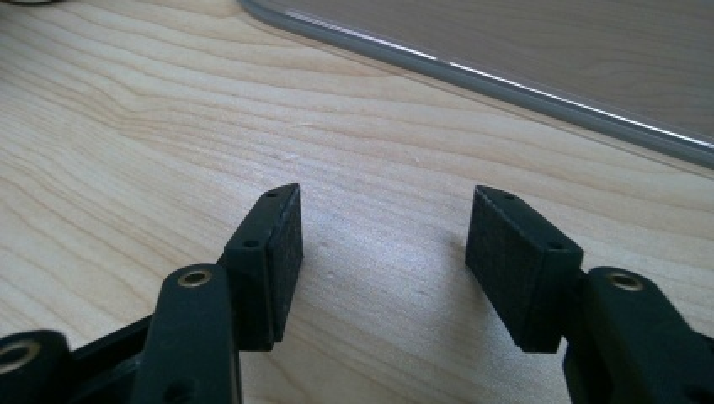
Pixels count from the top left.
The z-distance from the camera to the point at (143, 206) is 11.6 cm.
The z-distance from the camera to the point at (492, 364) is 9.4 cm.
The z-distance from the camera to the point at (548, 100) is 13.8 cm.
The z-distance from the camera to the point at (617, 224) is 11.4 cm.
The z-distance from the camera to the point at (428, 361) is 9.4 cm.
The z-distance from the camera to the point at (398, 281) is 10.5 cm.
